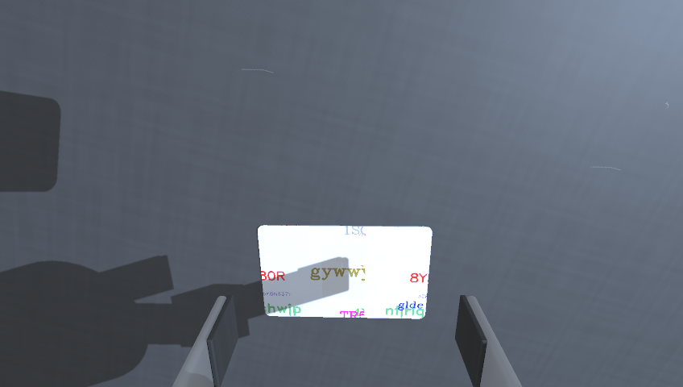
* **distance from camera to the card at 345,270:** 19.3 cm.
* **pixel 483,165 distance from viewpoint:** 17.2 cm.
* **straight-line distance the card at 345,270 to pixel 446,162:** 7.4 cm.
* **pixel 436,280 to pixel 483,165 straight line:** 6.3 cm.
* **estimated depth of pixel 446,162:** 17.2 cm.
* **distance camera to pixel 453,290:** 19.6 cm.
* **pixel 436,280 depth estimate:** 19.4 cm.
